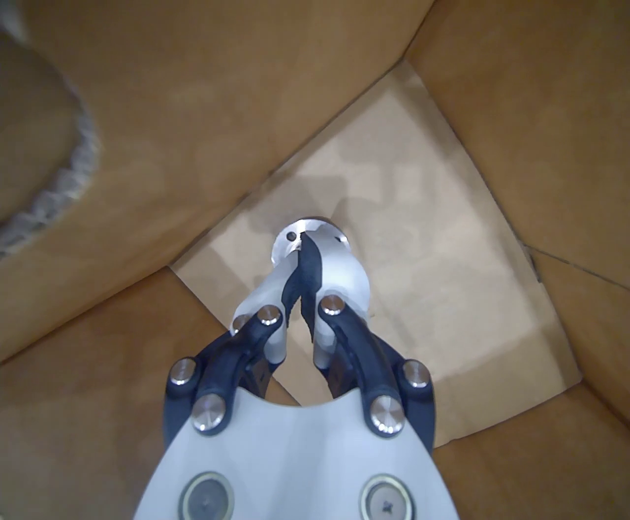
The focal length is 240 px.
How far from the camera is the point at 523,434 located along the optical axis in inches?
6.84

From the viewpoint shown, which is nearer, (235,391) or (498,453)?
(235,391)

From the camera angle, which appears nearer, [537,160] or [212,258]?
[537,160]

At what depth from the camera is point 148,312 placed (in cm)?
15.7

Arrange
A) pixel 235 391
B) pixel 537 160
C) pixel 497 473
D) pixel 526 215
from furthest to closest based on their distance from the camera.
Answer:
pixel 497 473 → pixel 526 215 → pixel 537 160 → pixel 235 391

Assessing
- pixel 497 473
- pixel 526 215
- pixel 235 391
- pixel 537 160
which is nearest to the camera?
pixel 235 391

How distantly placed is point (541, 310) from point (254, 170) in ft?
0.740

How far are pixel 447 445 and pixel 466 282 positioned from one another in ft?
0.563

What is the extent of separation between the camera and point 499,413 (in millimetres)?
190

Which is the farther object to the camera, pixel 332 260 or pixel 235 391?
pixel 332 260

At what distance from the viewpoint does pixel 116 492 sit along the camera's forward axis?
91 mm

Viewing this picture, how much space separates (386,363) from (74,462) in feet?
0.444

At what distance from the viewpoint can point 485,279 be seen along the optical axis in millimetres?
159

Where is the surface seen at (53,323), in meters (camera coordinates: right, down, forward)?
(-0.113, 0.033, 0.099)

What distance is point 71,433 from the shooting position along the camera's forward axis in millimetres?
92

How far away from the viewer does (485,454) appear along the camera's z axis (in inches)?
7.14

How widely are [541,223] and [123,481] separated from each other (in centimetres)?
24.0

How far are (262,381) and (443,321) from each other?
0.151m

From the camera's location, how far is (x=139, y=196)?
6.0 cm

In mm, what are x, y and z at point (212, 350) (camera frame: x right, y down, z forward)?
(-30, 33, 76)

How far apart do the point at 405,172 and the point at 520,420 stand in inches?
9.48

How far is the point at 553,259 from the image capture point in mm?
122

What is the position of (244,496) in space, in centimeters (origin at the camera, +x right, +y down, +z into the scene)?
(-1.2, 5.0, 4.4)
